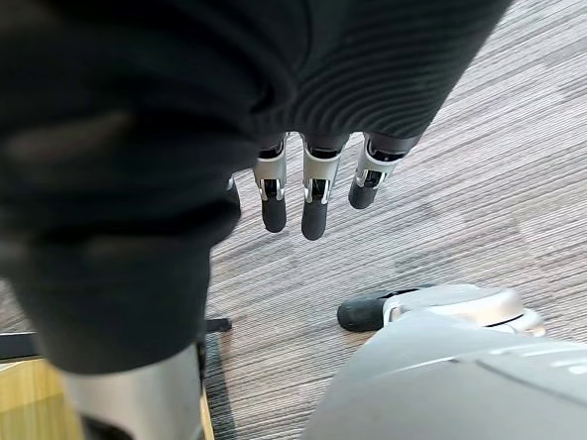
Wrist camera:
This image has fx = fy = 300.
**Give me the range from the camera to pixel column 510, row 237. [centimeters] Just the number.**
49.0

**How far is pixel column 140, row 103 to pixel column 540, row 145 in centimeters? Just the number.**
64.1

**In the actual world, pixel column 153, row 148 is how far from pixel column 256, row 309 in centimeters? Just the number.**
61.5

**Does the gap between the lens and pixel column 540, row 145 exceed 100 cm? (yes/no)**
No

**From the camera, how far is pixel column 348, row 238 in centimeters? Just the number.**
58.5

